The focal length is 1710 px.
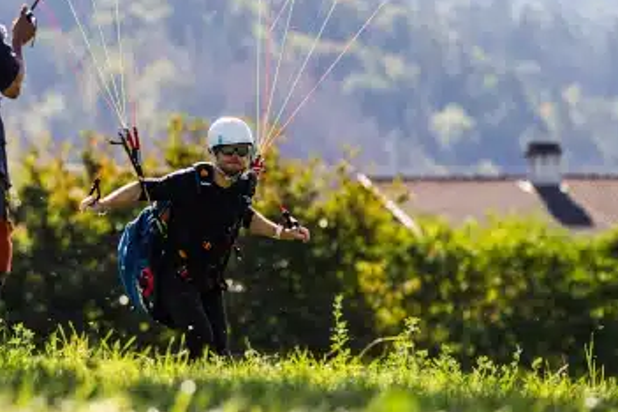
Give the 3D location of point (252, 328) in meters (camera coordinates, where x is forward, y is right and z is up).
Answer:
(17.96, -0.59, -1.28)

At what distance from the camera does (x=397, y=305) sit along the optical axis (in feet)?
62.5

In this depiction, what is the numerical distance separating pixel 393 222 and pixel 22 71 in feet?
36.0

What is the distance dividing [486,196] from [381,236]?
44833 mm

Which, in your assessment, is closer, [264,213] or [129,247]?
[129,247]

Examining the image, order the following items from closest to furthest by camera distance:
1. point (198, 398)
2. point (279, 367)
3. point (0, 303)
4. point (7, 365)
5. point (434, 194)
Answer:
point (198, 398) < point (7, 365) < point (279, 367) < point (0, 303) < point (434, 194)

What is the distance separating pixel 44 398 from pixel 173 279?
13.6 ft

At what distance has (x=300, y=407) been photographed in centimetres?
634

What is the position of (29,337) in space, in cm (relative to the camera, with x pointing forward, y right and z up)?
(902, -148, -69)

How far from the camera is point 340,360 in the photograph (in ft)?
33.1

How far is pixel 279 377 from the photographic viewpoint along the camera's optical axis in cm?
837

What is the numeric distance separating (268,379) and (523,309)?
11469 mm

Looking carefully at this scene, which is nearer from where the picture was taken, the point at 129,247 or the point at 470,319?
the point at 129,247

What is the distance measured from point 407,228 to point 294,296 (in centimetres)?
173

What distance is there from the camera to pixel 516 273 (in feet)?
63.1

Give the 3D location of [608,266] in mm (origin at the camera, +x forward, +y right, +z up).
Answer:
(18995, 3281, -661)

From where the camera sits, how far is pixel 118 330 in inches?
702

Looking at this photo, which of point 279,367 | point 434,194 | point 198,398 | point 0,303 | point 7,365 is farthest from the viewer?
point 434,194

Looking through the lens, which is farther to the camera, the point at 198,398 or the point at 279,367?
the point at 279,367

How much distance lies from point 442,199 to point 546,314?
44.3 metres

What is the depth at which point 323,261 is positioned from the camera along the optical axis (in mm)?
18344

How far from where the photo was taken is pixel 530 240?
19307 mm

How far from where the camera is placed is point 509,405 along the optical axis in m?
7.29
